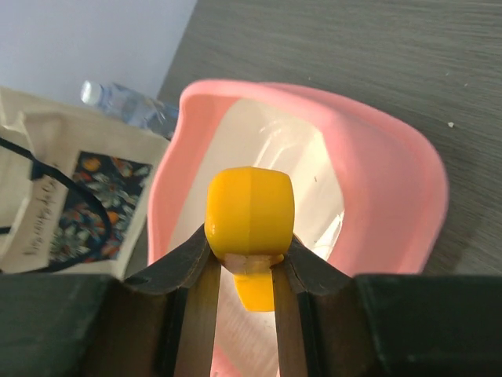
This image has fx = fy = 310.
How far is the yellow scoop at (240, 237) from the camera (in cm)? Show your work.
Physical size ≈ 2.3 cm
Edges: (206, 235), (290, 242)
Size in the image = √((290 − 206)² + (242 − 235)²) = 84 px
Depth = focal length × physical size / size in the image = 310 × 2.3 / 84 = 8.5 cm
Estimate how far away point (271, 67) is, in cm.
45.0
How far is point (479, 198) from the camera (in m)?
0.257
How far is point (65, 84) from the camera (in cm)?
61.9
